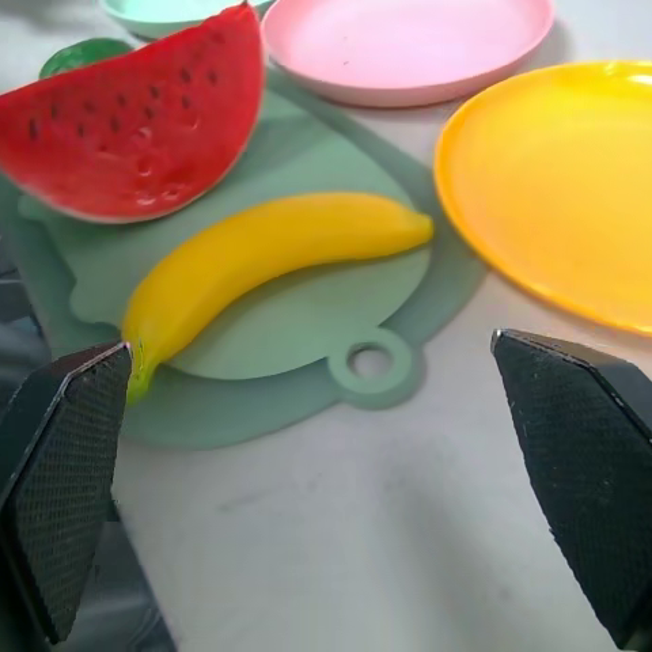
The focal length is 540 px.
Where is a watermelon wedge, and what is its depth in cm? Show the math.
Pixel: (120, 139)
Opposite edges: (14, 180), (262, 87)
Size in the image = √((262 − 14)² + (180 − 87)²) = 265 px
Real size ≈ 14.0 cm
Depth = focal length × real size ÷ size in the image = 540 × 14.0 ÷ 265 = 28.5 cm
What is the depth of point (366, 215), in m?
0.239
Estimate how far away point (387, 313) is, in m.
0.234
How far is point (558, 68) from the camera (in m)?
0.300
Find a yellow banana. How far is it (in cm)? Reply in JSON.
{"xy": [266, 241], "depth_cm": 23.4}
